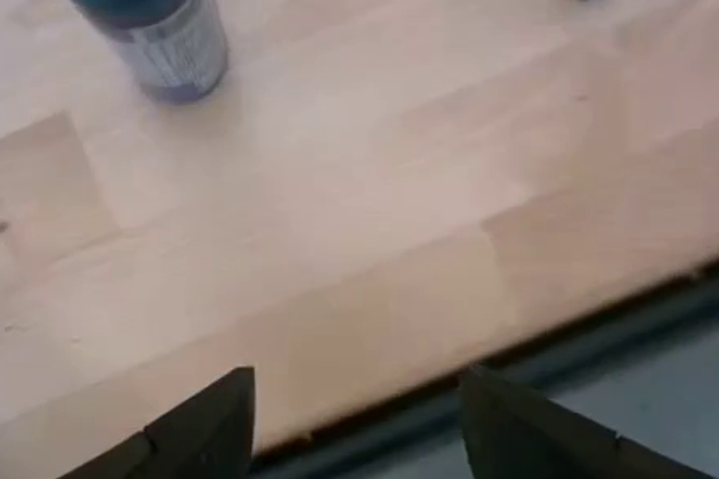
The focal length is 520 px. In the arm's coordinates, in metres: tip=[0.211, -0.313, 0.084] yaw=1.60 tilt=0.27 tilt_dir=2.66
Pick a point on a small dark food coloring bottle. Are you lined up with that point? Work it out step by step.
Small dark food coloring bottle: at (165, 33)
Spot straight below the gripper: (286, 316)
Offset right in the picture ≈ -0.039 m
Offset up in the picture ≈ 0.086 m
Picture right, in the arm's axes = (cos(yaw), sin(yaw)) = (cos(1.60), sin(1.60)) = (-0.029, 1.000)
Picture up, in the arm's axes = (-sin(yaw), cos(yaw)) = (-1.000, -0.029)
Move = offset right * picture right + offset up * picture up = -0.039 * (-0.029, 1.000) + 0.086 * (-1.000, -0.029) = (-0.085, -0.041) m
Target = tip + move = (0.211, -0.313) + (-0.085, -0.041) = (0.126, -0.354) m
Distance to move = sqrt((-0.085)^2 + (-0.041)^2) = 0.094 m
Lined up (within 0.02 m)? 0.094 >= 0.02, so no
